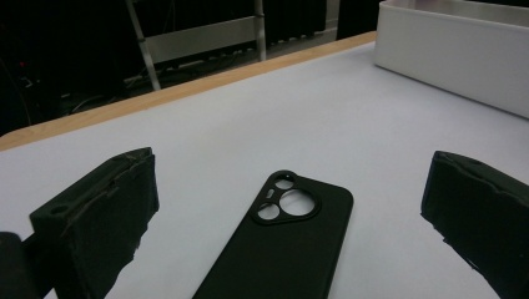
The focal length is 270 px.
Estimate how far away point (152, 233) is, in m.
0.219
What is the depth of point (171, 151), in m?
0.303
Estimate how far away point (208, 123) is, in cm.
34.4
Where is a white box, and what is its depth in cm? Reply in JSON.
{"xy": [452, 42], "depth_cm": 34.2}
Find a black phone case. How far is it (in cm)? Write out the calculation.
Pixel: (276, 262)
Opposite edges: (234, 232), (336, 263)
Size in the image = √((336 - 234)² + (263 - 232)²) = 107 px
True size ≈ 7.5 cm
Depth = focal length · true size / size in the image = 270 · 7.5 / 107 = 18.9 cm
